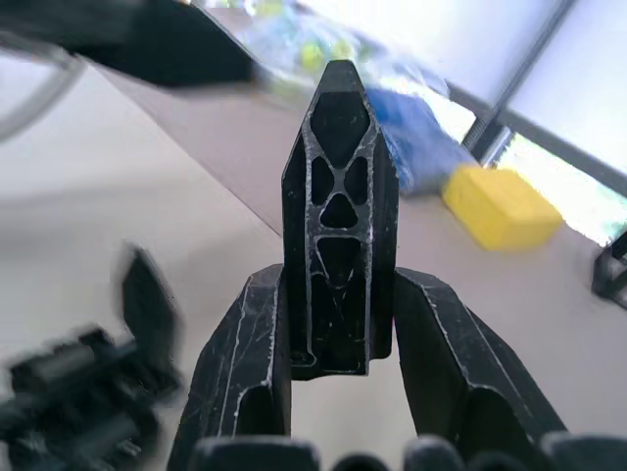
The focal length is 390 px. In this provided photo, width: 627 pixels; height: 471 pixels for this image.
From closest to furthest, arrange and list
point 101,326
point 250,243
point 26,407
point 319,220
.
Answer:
point 319,220 < point 26,407 < point 101,326 < point 250,243

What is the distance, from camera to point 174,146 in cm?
35.0

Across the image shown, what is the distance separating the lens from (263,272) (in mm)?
84

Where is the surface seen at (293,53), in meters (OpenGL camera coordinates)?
(-0.026, 0.222, -0.482)

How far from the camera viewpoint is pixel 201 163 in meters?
0.344

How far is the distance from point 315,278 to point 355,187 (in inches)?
0.84

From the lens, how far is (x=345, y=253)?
0.082 metres

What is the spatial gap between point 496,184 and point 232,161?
10.77 inches

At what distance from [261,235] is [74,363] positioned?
0.553 feet

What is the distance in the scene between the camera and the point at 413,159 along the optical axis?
42.4 centimetres

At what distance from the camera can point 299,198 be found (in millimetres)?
83

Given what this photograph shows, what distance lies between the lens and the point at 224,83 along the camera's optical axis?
126 millimetres

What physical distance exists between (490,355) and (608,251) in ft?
1.422

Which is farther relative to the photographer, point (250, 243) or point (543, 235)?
point (543, 235)

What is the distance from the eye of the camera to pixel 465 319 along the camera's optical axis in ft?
0.224

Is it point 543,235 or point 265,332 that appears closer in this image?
point 265,332

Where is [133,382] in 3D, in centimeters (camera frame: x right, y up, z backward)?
(-7.6, -6.4, -16.0)

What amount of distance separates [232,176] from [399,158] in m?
0.184

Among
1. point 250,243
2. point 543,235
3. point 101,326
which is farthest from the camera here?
point 543,235

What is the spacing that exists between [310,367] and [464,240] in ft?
1.118

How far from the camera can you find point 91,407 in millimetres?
149

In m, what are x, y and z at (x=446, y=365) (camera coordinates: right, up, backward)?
(0.022, -0.022, -0.063)

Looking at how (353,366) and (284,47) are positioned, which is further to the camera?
(284,47)
